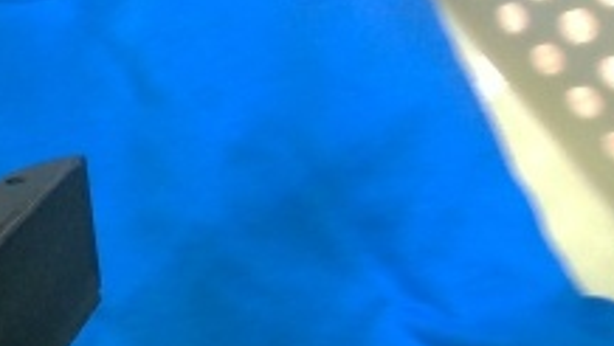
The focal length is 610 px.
- the point at (249,71) range from camera (mm): 144
- the point at (415,32) range from camera (mm): 166
- the point at (38,220) range from camera (mm): 78
- the point at (71,285) range from camera (mm): 88
